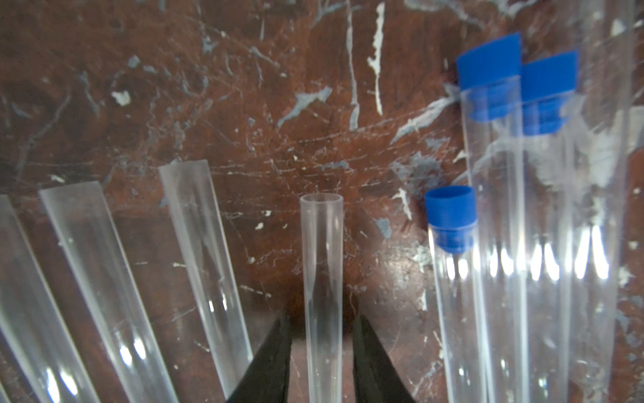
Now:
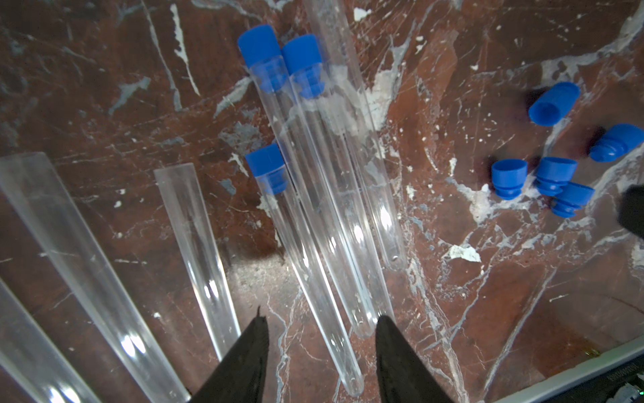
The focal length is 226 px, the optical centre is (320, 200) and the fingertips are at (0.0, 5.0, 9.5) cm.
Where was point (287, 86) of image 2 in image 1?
[510, 117]
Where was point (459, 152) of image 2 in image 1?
out of view
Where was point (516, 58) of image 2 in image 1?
out of view
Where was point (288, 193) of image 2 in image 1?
[468, 258]
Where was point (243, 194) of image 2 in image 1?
[398, 239]
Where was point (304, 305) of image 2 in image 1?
[432, 388]
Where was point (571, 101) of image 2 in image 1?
out of view
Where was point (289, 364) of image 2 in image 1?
out of view
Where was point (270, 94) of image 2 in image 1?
[483, 124]
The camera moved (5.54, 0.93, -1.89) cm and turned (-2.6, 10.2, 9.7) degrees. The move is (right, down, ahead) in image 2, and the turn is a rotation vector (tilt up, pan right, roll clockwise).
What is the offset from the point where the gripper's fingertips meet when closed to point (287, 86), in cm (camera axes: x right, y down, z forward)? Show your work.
Match in image 1: (510, 117)
Lens distortion: small
With the camera's turn undone = (510, 117) rotated by (2.6, -10.2, -9.7) degrees = (438, 91)
Shift in x = 438 - 287 = 151 px
Pixels from centre = 438 - 320 = 118 px
Depth = (focal length × move right - pixels from centre × move ahead) / shift = (226 × 5.54 - 118 × (-1.89)) / 151 = (1252.04 - (-223.02)) / 151 = 1475.06 / 151 = 9.8 cm
Right of the camera ≈ -1.4 cm
Down from the camera ≈ -4.6 cm
Offset = (right, down, depth) - fingertips = (-1.4, -4.6, 9.8) - (0.0, 5.0, 9.5) = (-1.4, -9.6, 0.3) cm
Between the fingers? no
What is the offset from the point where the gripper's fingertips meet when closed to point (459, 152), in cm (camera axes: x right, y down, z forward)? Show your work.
Match in image 1: out of view, so can't triangulate
Depth ≈ 13.1 cm
Right of the camera ≈ 8.0 cm
Down from the camera ≈ -2.6 cm
Offset = (right, down, depth) - fingertips = (8.0, -2.6, 13.1) - (0.0, 5.0, 9.5) = (8.0, -7.6, 3.6) cm
Between the fingers? no
